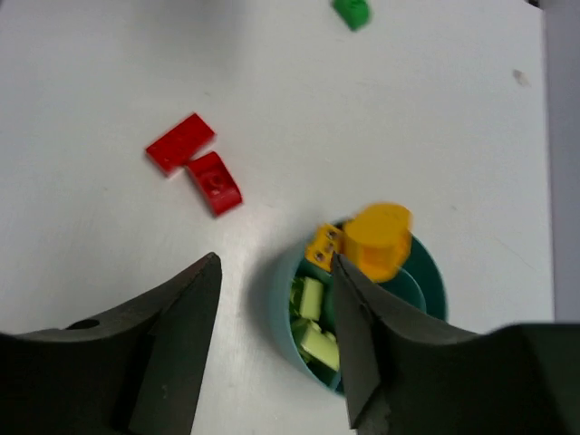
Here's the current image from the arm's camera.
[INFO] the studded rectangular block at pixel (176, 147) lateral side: left
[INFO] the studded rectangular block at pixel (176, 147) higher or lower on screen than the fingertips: higher
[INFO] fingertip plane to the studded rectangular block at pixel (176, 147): 19.0 cm
